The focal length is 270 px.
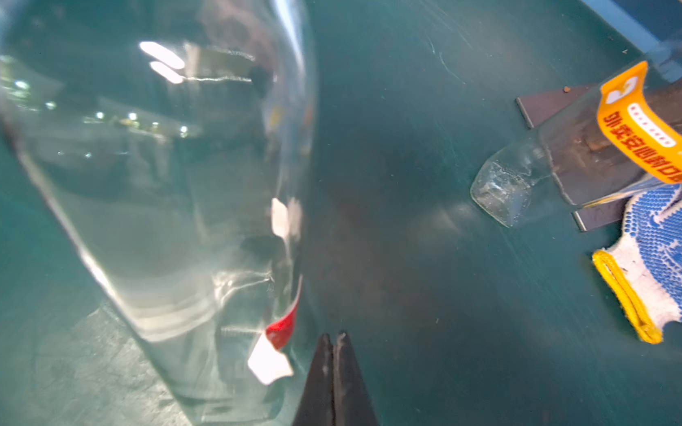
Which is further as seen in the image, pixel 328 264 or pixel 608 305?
pixel 608 305

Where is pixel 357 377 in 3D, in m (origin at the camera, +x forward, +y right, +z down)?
(0.075, 0.004, 0.040)

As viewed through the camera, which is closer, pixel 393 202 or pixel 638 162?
pixel 638 162

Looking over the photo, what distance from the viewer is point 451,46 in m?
0.317

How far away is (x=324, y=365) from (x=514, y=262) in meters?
0.241

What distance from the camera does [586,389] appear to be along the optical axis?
9.51 inches

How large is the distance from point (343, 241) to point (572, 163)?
0.168 metres

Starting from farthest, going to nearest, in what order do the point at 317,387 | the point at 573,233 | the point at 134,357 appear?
the point at 573,233
the point at 134,357
the point at 317,387

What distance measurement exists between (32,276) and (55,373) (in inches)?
2.50

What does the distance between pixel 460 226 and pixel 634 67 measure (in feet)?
0.474

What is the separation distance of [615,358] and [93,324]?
41.2cm

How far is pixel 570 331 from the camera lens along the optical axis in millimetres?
252

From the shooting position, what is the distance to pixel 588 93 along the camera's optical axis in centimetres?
18.2

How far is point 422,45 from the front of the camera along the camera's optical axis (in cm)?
30.9

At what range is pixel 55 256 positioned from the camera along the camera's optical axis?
0.189 m

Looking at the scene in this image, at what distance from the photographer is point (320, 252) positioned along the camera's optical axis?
227 millimetres

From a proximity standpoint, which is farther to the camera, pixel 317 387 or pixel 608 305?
pixel 608 305

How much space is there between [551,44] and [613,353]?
0.332 meters

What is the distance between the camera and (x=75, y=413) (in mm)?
172

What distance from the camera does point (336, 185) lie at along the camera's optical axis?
0.244 meters

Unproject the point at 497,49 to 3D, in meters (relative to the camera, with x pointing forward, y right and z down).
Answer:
(0.331, 0.190, -0.186)

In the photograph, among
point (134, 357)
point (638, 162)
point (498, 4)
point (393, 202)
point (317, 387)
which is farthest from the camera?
point (498, 4)

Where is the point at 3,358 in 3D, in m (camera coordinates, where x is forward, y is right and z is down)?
(0.171, -0.216, 0.087)
